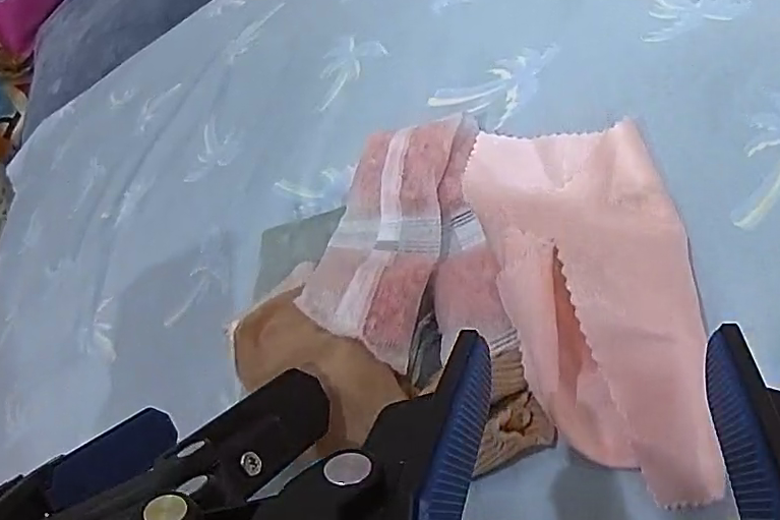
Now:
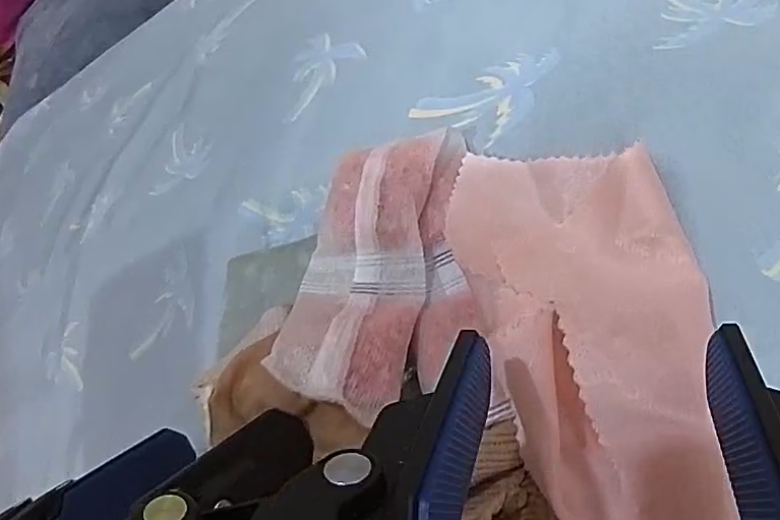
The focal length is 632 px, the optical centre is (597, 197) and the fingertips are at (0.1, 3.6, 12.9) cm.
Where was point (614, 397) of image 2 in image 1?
[604, 320]
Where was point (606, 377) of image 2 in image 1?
[599, 308]
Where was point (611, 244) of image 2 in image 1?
[604, 202]
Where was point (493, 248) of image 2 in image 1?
[503, 207]
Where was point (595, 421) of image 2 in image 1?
[588, 340]
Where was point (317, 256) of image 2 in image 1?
[345, 220]
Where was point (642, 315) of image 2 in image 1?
[631, 259]
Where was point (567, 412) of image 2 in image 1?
[566, 341]
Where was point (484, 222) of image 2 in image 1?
[495, 188]
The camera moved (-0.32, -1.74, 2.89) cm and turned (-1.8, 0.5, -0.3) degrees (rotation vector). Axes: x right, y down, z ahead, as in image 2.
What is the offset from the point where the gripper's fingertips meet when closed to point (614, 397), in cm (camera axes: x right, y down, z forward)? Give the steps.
Match in image 1: (604, 320)
Lens distortion: small
With the camera's turn undone = (604, 320) rotated by (1.8, -0.5, 0.3) degrees = (598, 300)
Parallax in y = 300 - 397 = -97 px
Pixels from centre = 300 - 197 = 103 px
Depth = (focal length * move down - pixels from centre * move ahead) / parallax = (632 * (-1.74) - 103 * 2.89) / (-97) = (-1099.68 - 297.67) / (-97) = -1397.35 / (-97) = 14.4 cm
Right of the camera = (x - centre x) * depth / focal length = (614 - 597) * 14.4 / 632 = 0.4 cm
Down from the camera = (y - centre y) * depth / focal length = (397 - 197) * 14.4 / 632 = 4.6 cm
From the fingertips = (right, down, depth) - fingertips = (0.4, 4.6, 14.4) - (0.1, 3.6, 12.9) = (0.3, 1.0, 1.5) cm
Between the fingers? maybe
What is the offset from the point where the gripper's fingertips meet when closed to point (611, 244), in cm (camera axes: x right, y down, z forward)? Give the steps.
Match in image 1: (604, 202)
Lens distortion: small
With the camera's turn undone = (604, 202) rotated by (1.8, -0.5, 0.3) degrees = (599, 182)
Parallax in y = 182 - 244 = -62 px
Pixels from centre = 182 - 197 = -15 px
Depth = (focal length * move down - pixels from centre * move ahead) / parallax = (632 * (-1.74) - (-15) * 2.89) / (-62) = (-1099.68 - (-43.35)) / (-62) = -1056.33 / (-62) = 17.0 cm
Right of the camera = (x - centre x) * depth / focal length = (611 - 597) * 17.0 / 632 = 0.4 cm
Down from the camera = (y - centre y) * depth / focal length = (244 - 197) * 17.0 / 632 = 1.3 cm
From the fingertips = (right, down, depth) - fingertips = (0.4, 1.3, 17.0) - (0.1, 3.6, 12.9) = (0.3, -2.3, 4.1) cm
Between the fingers? no
